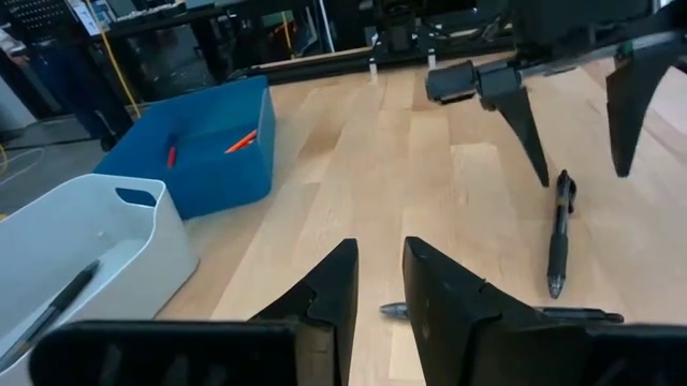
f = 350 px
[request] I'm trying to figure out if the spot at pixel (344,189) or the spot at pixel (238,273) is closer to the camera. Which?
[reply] The spot at pixel (238,273)
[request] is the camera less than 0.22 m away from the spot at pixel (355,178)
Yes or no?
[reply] No
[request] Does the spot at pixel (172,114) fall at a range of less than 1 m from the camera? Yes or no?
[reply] Yes
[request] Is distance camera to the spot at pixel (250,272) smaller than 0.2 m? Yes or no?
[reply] No
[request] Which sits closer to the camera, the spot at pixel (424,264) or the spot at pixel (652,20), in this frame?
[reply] The spot at pixel (424,264)
